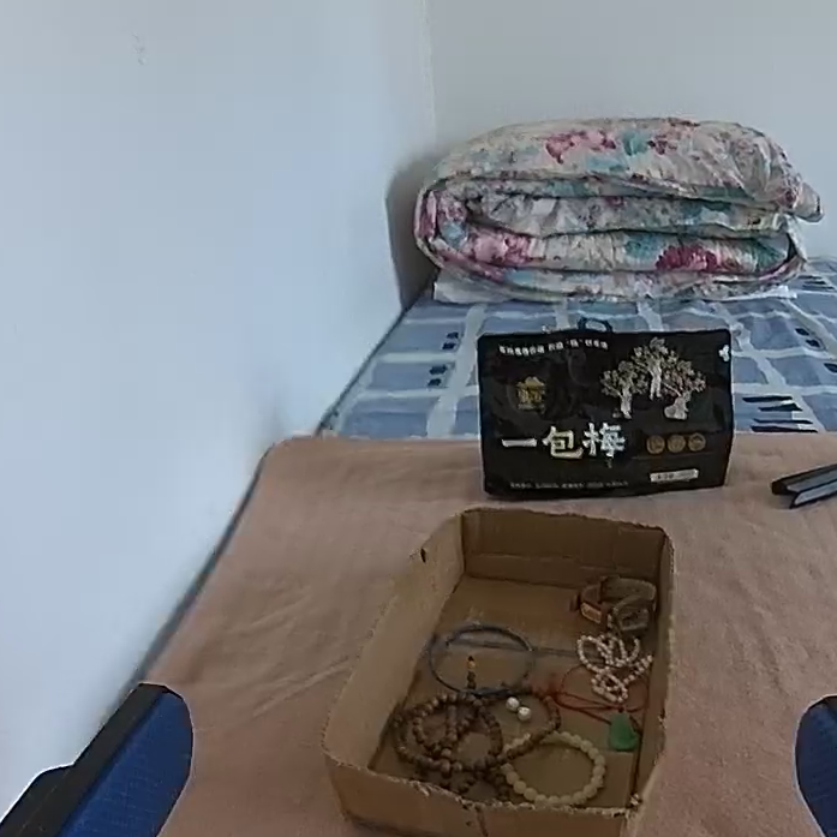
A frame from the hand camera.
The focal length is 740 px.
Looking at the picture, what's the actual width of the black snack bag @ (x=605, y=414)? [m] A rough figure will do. 0.15m
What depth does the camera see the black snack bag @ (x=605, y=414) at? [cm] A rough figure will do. 65cm
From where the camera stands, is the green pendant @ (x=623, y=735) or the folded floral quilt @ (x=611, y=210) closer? The green pendant
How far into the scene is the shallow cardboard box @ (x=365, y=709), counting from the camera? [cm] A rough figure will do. 41cm
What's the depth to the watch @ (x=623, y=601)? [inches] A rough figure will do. 20in
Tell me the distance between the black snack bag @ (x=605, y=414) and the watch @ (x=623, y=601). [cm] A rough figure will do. 21cm
